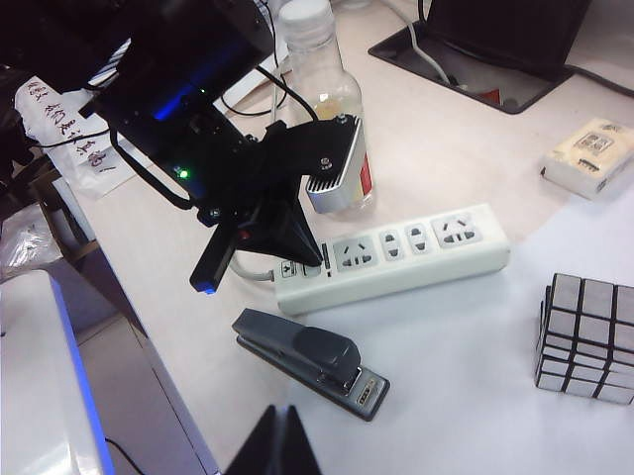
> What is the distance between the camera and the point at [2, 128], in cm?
Approximately 134.0 centimetres.
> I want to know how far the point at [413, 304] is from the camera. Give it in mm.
Approximately 383 millimetres.
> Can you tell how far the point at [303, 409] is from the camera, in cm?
Approximately 34.3 centimetres.
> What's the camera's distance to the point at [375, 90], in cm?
Approximately 60.7 centimetres.
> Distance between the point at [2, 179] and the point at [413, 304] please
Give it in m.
Approximately 1.581 metres.
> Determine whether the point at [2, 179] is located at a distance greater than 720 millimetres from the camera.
Yes.
